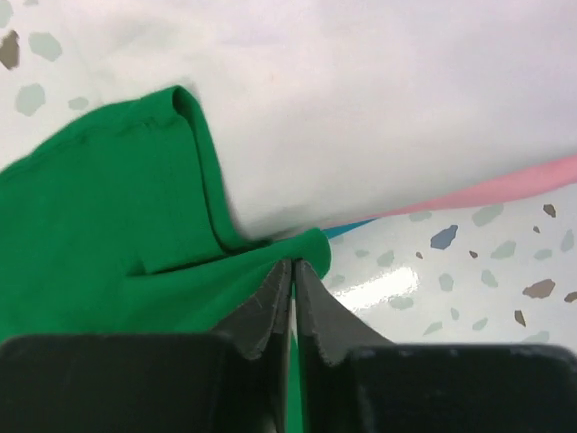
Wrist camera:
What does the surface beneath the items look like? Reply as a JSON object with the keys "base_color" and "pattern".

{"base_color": "white", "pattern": "scattered gray and brown speckles"}

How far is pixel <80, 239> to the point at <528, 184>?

245 millimeters

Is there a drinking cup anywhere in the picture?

No, there is no cup.

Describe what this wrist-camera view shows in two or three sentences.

Dark gripper fingers reach in from the bottom edge toward a bunched piece of green fabric. A large piece of white fabric lies beside it, with strips of pink and blue showing along its edge. Everything rests on a pale, speckled surface, where a bright patch of reflected light is visible.

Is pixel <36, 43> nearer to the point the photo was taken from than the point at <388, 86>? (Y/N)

N

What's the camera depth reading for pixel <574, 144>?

173 millimeters

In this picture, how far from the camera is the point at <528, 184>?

202 millimeters

